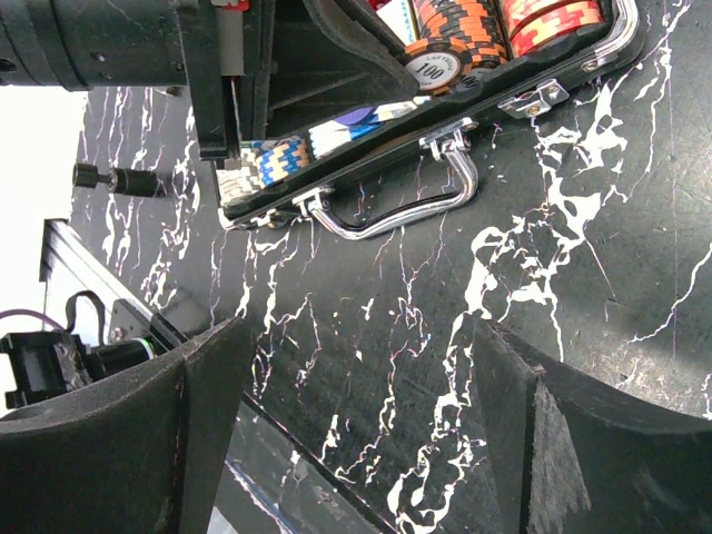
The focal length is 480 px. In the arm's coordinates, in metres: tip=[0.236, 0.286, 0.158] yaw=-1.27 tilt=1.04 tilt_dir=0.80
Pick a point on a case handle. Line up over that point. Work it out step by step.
Case handle: pixel (450, 145)
Where the gripper would land: (532, 301)
Error right in the image ≈ -0.030 m
Error up in the image ≈ 0.082 m
Image right, in the arm's axes = (cos(yaw), sin(yaw)) = (cos(-1.27), sin(-1.27)) = (0.296, -0.955)
Image up, in the arm's axes = (-sin(yaw), cos(yaw)) = (0.955, 0.296)
Move = error right × image right + error up × image up = -0.030 × (0.296, -0.955) + 0.082 × (0.955, 0.296) = (0.069, 0.053) m
New position = tip + move = (0.236, 0.286) + (0.069, 0.053) = (0.305, 0.339) m
Distance to move = √(0.069² + 0.053²) = 0.087 m
Already lined up (within 0.02 m)? 0.087 ≥ 0.02, so no
